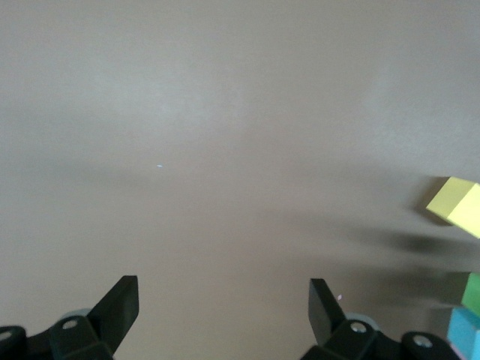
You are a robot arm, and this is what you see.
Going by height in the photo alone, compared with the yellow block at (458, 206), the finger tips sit lower.
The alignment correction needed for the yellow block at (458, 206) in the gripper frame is 33 cm right and 1 cm up.
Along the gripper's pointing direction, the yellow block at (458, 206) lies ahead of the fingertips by 26 cm.
